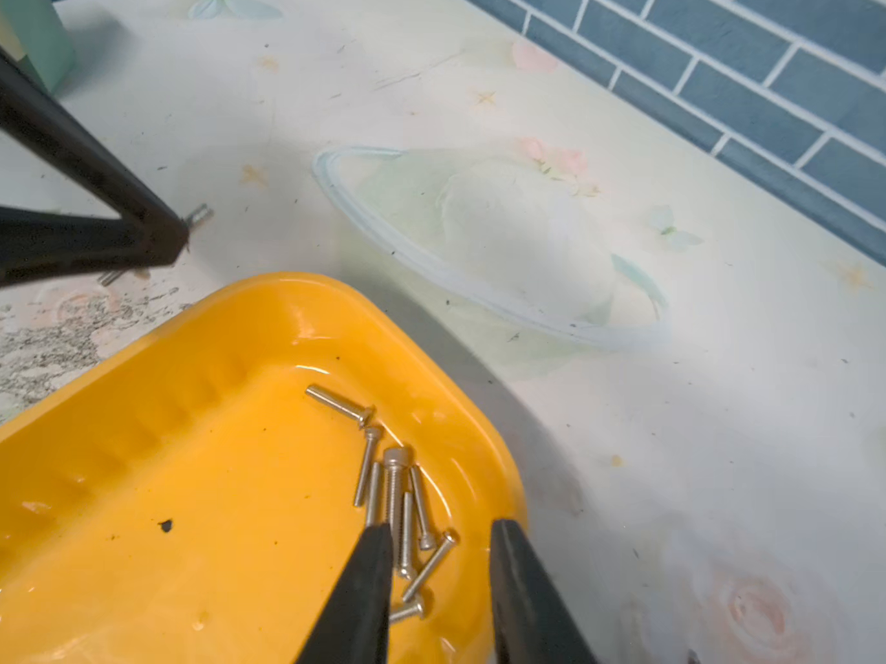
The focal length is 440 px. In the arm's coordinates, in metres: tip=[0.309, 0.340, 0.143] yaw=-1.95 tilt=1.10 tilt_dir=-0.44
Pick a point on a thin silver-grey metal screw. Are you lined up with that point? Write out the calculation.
Thin silver-grey metal screw: at (447, 538)
Where the gripper would land if lowered vertically: (394, 587)
Offset right in the picture ≈ 0.023 m
Offset up in the picture ≈ 0.019 m
Picture right, in the arm's axes = (cos(yaw), sin(yaw)) = (cos(-1.95), sin(-1.95)) = (-0.370, -0.929)
Picture up, in the arm's axes = (-sin(yaw), cos(yaw)) = (0.929, -0.370)
Move = offset right × picture right + offset up × picture up = 0.023 × (-0.370, -0.929) + 0.019 × (0.929, -0.370) = (0.009, -0.028) m
New position = tip + move = (0.309, 0.340) + (0.009, -0.028) = (0.318, 0.312) m
Distance to move = √(0.009² + (-0.028)²) = 0.029 m
Lined up (within 0.02 m)? 0.029 ≥ 0.02, so no
